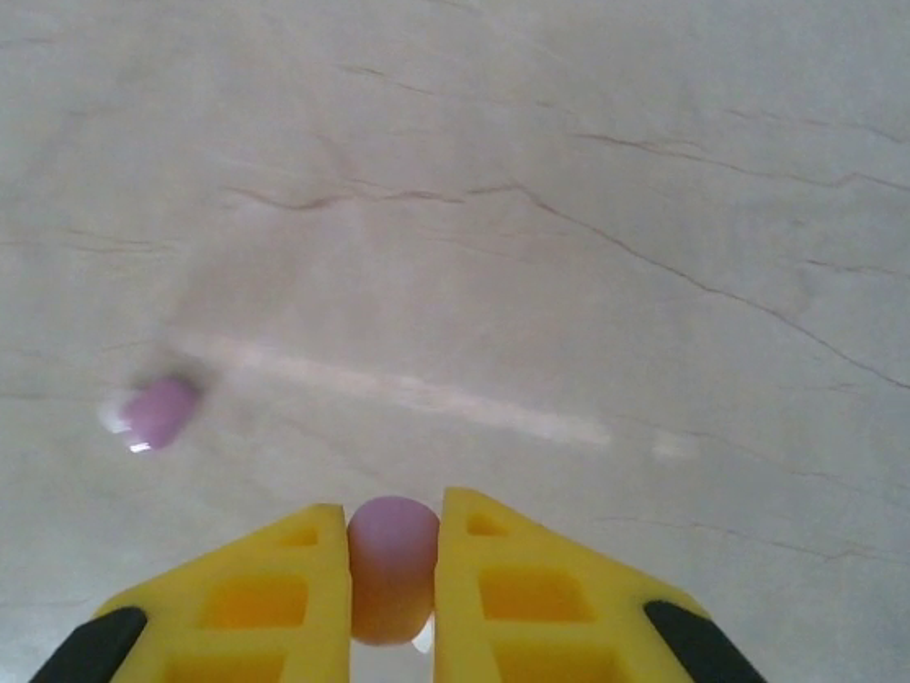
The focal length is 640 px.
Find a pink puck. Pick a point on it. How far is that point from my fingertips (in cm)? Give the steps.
Where the fingertips would meet: pixel (389, 535), depth ≈ 9.3 cm
Pink puck: pixel (160, 409), depth ≈ 17.5 cm
Forward = object depth - fingertip depth = 17.5 - 9.3 = 8.2 cm
Right of the fingertips ≈ -6.1 cm
Down from the fingertips ≈ -0.3 cm
Straight-line distance = sqrt(forward^2 + right^2 + down^2) = sqrt(8.2^2 + (-6.1)^2 + (-0.3)^2) = 10.2 cm
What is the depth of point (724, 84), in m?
0.121
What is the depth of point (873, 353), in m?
0.127
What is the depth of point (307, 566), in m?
0.071
